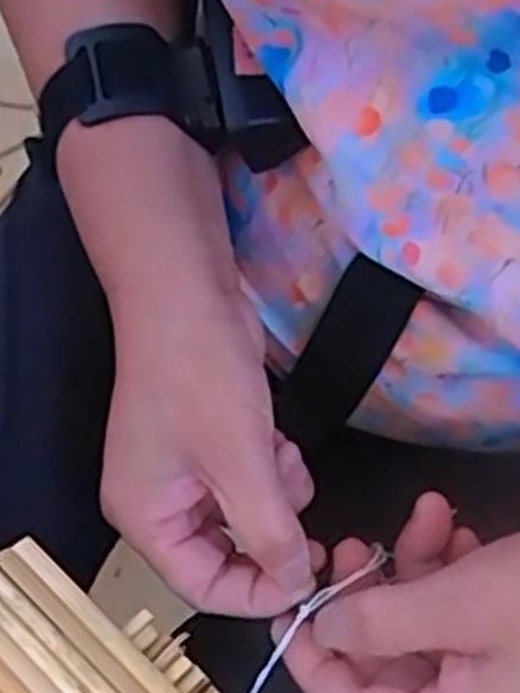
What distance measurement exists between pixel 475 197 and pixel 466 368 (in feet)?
0.252

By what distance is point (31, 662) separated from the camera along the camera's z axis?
28.9 centimetres

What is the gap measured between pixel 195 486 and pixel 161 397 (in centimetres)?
3.6

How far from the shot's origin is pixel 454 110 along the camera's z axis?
0.293m

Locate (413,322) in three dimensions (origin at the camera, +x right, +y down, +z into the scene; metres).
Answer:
(0.057, -0.009, 0.353)

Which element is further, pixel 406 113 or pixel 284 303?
pixel 284 303

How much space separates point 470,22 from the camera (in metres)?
0.268

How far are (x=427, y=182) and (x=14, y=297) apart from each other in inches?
6.21

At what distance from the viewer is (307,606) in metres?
0.315

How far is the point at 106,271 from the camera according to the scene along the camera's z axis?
327mm

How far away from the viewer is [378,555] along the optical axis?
323 millimetres

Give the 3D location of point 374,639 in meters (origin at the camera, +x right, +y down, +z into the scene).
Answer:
(0.035, 0.090, 0.291)

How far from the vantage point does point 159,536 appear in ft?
1.031

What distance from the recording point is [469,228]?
0.309 m

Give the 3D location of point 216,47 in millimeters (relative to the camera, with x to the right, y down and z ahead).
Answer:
(-17, -113, 351)

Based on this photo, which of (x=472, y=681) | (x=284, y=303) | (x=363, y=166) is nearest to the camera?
(x=472, y=681)

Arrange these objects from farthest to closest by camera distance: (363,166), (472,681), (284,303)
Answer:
(284,303)
(363,166)
(472,681)

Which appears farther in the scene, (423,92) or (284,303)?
(284,303)

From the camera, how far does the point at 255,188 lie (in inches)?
14.75

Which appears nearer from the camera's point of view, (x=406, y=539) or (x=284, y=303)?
(x=406, y=539)

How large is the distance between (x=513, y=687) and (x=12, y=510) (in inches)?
6.75

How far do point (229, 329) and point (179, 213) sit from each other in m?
0.046

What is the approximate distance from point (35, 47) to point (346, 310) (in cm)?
15.2
